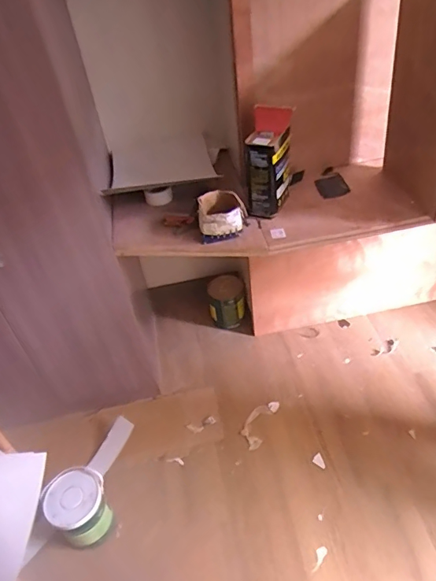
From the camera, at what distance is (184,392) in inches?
72.68

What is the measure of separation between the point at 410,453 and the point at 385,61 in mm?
1299

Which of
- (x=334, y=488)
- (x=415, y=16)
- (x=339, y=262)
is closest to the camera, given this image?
(x=415, y=16)

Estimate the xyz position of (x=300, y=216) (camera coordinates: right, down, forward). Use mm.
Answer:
(254, -227, 1381)

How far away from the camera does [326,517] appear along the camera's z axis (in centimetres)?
146.7

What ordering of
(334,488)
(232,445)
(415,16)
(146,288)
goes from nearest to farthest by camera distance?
(415,16) → (334,488) → (232,445) → (146,288)

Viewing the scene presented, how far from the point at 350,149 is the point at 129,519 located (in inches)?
57.99

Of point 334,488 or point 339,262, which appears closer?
point 334,488

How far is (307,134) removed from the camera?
148.1 centimetres

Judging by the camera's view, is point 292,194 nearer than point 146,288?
Yes

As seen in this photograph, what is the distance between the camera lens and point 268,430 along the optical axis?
1715 mm

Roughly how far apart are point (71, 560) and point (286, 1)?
1.796m

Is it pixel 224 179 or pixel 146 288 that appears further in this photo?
pixel 146 288

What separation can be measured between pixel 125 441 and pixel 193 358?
479 mm

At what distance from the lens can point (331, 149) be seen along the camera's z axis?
1530 millimetres

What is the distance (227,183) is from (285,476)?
3.352ft

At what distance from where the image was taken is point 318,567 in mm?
1356

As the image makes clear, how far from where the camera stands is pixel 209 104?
5.757ft

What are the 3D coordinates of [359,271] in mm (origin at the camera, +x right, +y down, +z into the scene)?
(604, -82, 1913)

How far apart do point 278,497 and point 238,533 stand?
0.177m

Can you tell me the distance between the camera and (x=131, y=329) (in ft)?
5.609

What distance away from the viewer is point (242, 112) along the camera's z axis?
4.469ft

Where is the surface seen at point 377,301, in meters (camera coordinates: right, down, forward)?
(0.728, 0.052, 2.045)
